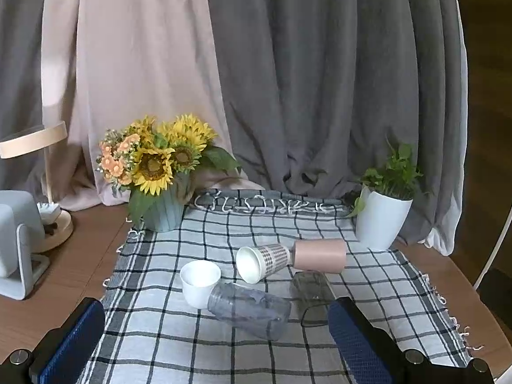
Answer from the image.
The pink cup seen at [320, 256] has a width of 6.7 centimeters.
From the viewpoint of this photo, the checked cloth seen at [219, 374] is 34.8 centimeters away.
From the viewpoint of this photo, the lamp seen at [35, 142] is 46.5 centimeters away.
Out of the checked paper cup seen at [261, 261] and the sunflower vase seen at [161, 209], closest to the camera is the checked paper cup.
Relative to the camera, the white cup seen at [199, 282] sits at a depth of 46.4 centimeters.
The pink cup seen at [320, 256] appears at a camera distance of 51.6 centimeters.
